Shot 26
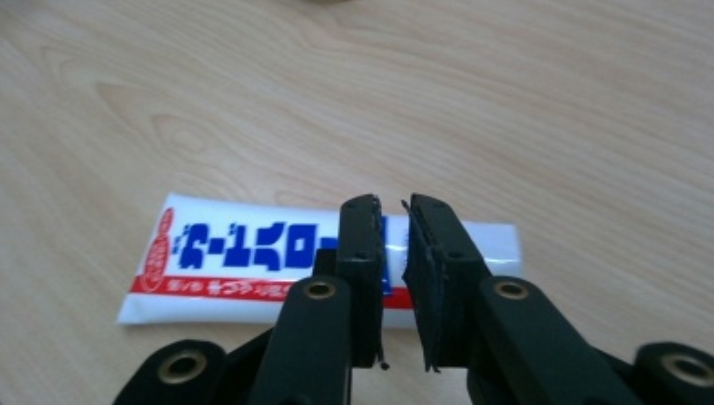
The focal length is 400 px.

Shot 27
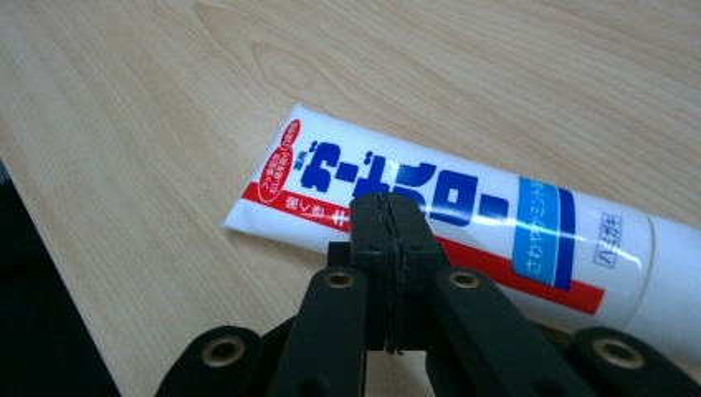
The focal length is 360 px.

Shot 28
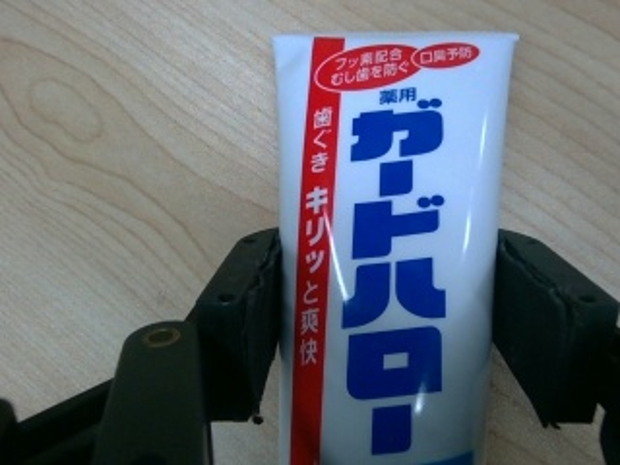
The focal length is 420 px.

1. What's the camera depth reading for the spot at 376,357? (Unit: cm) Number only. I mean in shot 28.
8.2
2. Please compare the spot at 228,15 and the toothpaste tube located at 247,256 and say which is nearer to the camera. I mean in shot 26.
toothpaste tube located at 247,256
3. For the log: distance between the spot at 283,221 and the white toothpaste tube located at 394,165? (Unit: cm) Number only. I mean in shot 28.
2.6
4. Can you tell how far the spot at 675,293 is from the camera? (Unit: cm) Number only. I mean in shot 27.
10.0
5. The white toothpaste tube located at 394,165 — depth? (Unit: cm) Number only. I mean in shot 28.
8.8
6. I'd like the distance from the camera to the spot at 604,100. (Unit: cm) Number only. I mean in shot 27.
15.1
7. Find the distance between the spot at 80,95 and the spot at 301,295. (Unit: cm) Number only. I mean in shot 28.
9.2
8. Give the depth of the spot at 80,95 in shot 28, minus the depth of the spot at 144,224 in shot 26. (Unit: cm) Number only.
-6.7
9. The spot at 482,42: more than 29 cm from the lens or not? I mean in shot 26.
No.
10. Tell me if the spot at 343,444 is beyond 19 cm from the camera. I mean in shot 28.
No.
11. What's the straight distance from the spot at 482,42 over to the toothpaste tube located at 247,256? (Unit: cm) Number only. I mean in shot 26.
18.0
